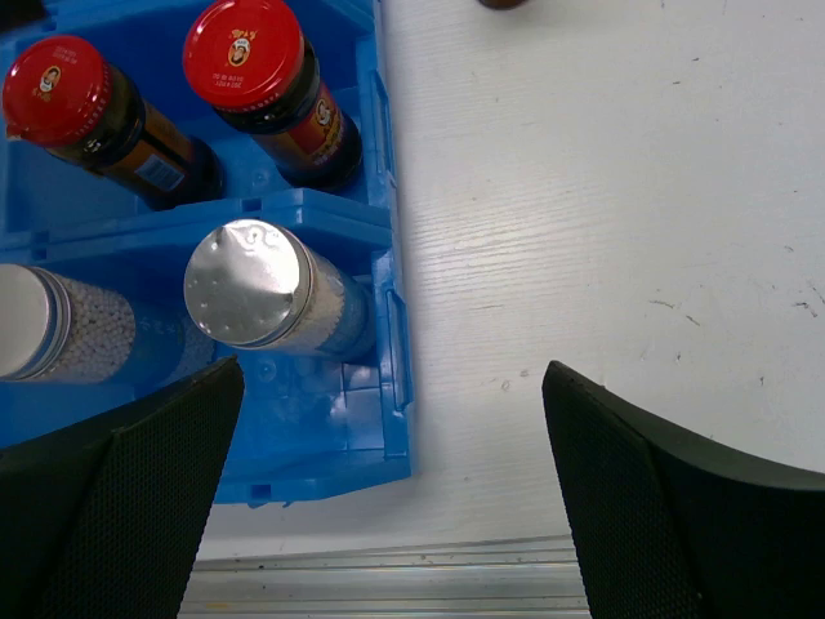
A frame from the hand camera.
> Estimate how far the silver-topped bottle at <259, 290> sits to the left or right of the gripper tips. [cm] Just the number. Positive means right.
-6.1
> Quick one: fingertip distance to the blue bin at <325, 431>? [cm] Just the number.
22.7
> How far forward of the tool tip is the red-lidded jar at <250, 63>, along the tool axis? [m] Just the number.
0.181
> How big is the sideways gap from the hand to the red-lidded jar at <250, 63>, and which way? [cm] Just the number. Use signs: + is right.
-7.8
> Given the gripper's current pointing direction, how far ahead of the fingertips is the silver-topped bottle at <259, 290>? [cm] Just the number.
6.6
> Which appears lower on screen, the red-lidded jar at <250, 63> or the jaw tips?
the jaw tips
